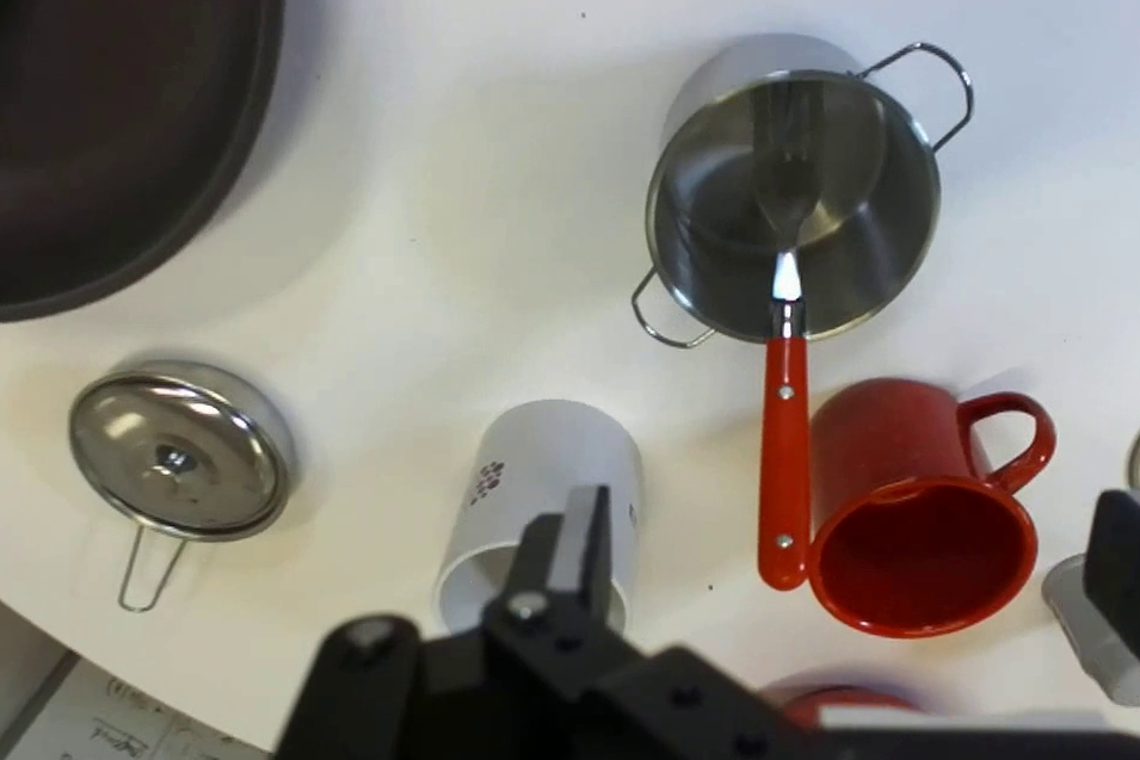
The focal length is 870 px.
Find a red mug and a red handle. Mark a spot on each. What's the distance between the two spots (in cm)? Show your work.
Red mug: pixel (922, 560), depth ~ 40.2 cm
Red handle: pixel (783, 438), depth ~ 28.8 cm
Offset across the image ~ 9.7 cm
Depth offset = 40.2 - 28.8 = 11.4 cm
Straight-line distance = sqrt(offset across the image**2 + depth offset**2) = sqrt(9.7**2 + 11.4**2) = 15.0 cm
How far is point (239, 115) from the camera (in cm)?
29.1
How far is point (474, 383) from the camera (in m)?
0.41
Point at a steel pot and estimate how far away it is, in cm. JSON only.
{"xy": [868, 229], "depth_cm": 30.1}
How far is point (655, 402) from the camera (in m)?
0.41
